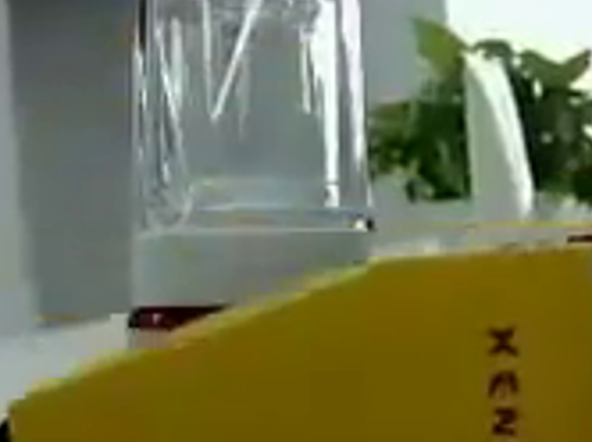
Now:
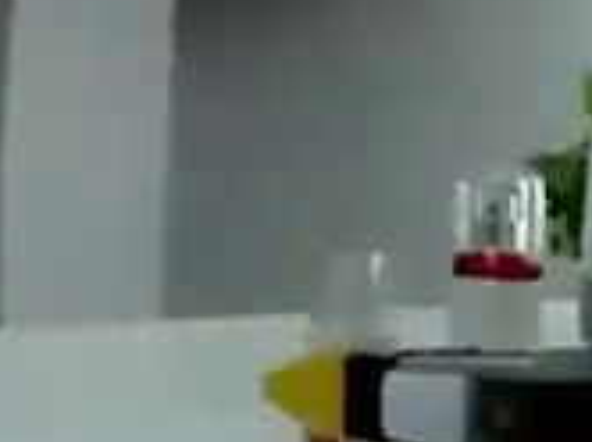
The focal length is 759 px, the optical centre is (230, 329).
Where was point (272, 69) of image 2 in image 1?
[114, 66]
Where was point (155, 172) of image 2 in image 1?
[12, 188]
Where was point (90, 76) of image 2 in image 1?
out of view
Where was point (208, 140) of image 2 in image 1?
[61, 147]
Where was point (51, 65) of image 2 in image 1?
out of view
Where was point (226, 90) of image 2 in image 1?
[71, 95]
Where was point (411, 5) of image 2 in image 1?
out of view
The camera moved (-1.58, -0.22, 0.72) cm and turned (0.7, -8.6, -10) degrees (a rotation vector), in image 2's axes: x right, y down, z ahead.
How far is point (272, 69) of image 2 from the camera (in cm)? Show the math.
In image 1: (114, 66)
Lens distortion: too large to triangulate
Depth: about 340.2 cm
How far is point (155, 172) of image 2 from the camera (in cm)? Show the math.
In image 1: (12, 188)
Lens distortion: too large to triangulate
Depth: about 289.2 cm
